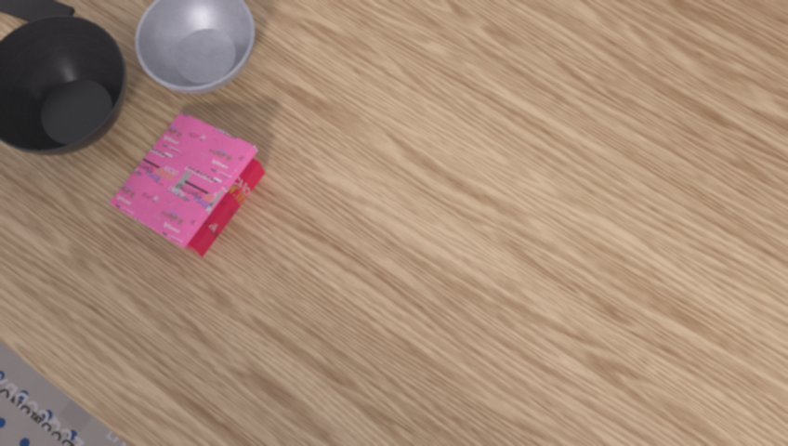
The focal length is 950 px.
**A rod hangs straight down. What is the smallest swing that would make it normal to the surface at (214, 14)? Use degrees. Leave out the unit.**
49

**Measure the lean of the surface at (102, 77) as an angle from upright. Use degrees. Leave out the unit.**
39

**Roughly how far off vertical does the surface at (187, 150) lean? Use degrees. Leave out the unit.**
68

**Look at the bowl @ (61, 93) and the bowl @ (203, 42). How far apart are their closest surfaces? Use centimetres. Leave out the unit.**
1.3

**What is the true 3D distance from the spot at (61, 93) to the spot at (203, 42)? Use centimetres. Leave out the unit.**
13.5

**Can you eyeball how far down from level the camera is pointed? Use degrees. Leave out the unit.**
71

